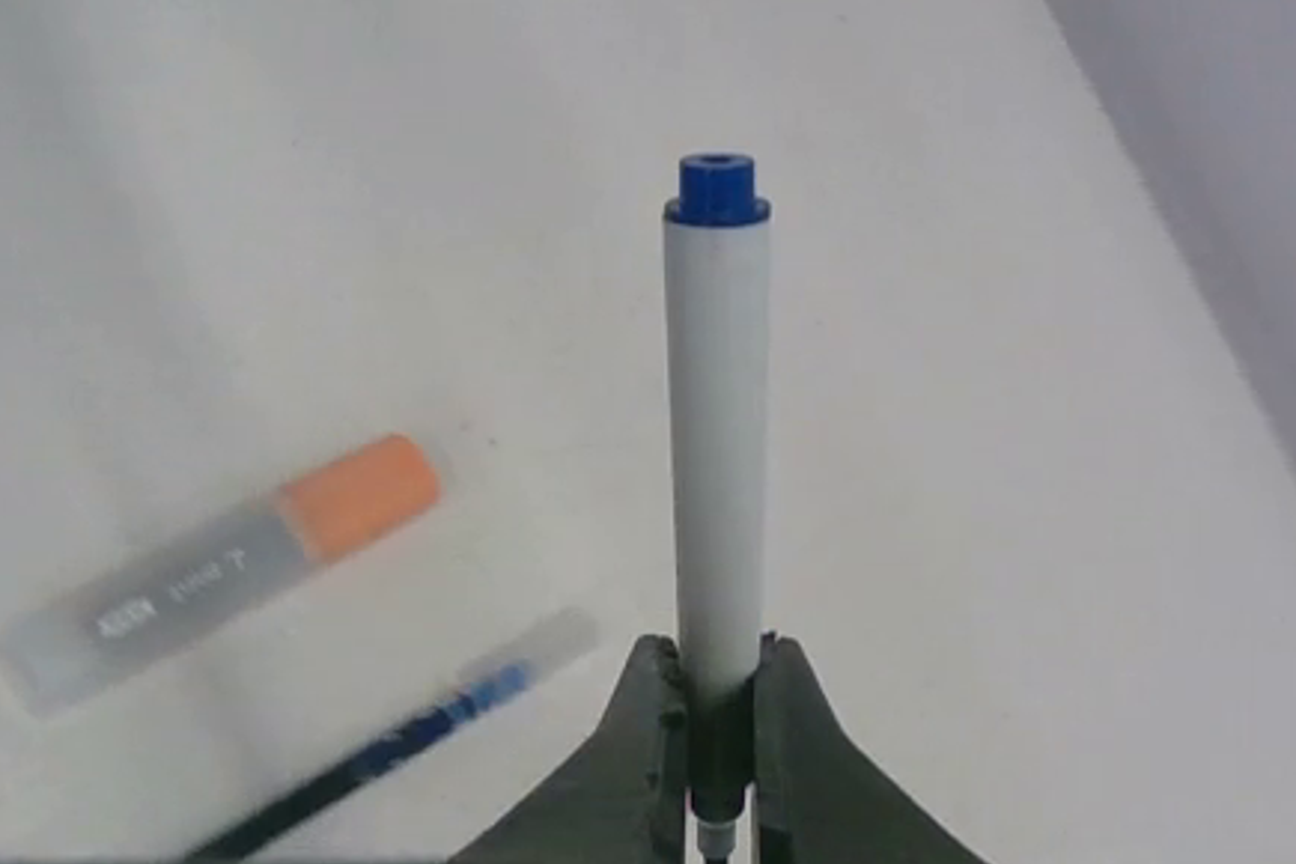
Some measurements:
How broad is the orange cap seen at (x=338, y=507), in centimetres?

The estimated width of the orange cap seen at (x=338, y=507) is 2.3 cm.

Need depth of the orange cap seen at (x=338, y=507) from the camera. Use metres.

Relative to the camera, the orange cap seen at (x=338, y=507) sits at a depth of 0.314 m.

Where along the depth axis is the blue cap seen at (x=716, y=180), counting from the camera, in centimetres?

The blue cap seen at (x=716, y=180) appears at a camera distance of 10.4 cm.

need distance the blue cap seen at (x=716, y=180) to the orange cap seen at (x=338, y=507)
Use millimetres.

The blue cap seen at (x=716, y=180) and the orange cap seen at (x=338, y=507) are 238 mm apart.

